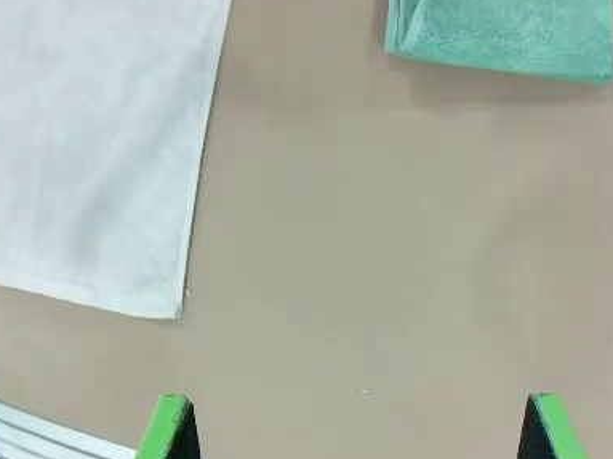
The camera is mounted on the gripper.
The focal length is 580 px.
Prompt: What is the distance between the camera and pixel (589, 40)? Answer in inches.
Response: 14.8in

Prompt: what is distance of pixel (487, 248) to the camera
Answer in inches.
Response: 16.7in

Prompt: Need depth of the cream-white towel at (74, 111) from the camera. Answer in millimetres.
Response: 498mm

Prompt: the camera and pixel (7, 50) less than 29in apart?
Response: yes

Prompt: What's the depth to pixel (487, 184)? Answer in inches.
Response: 16.6in

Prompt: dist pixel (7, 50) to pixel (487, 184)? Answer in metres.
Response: 0.472m

